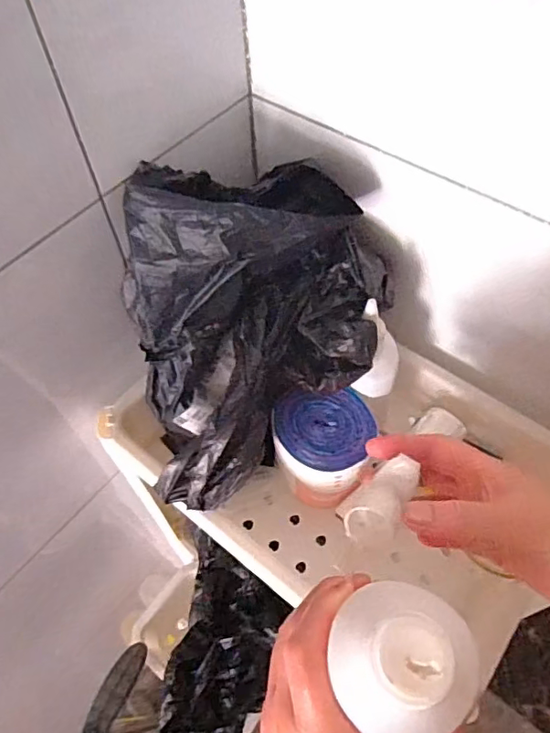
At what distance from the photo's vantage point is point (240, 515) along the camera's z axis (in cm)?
48.1

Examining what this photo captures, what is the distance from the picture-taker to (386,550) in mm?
462

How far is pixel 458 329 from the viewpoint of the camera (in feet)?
1.542

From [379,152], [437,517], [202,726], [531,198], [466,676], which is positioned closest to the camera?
[466,676]

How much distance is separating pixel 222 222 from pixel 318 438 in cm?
18.2

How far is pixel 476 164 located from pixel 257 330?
182 mm

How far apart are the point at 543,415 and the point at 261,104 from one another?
1.138 ft

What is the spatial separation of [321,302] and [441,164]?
0.413 feet

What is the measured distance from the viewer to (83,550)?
2.413 ft

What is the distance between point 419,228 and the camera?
1.374 feet

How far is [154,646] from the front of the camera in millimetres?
682

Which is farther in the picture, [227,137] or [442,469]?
[227,137]

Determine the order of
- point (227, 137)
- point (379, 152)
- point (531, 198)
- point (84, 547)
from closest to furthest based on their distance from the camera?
point (531, 198)
point (379, 152)
point (227, 137)
point (84, 547)

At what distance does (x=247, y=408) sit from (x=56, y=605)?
0.521 m

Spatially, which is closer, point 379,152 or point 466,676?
point 466,676

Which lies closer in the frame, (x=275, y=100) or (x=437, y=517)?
(x=437, y=517)

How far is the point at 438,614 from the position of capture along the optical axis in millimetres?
256

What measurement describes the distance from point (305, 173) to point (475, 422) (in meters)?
0.258

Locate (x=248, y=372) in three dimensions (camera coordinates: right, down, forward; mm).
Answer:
(-18, 4, 387)

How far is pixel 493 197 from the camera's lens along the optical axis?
0.360 metres

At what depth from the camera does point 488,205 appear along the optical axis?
368mm

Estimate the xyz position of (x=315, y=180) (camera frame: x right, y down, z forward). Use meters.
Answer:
(0.031, -0.140, 0.413)

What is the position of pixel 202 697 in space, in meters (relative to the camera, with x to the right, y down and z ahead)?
(-0.071, 0.323, 0.535)
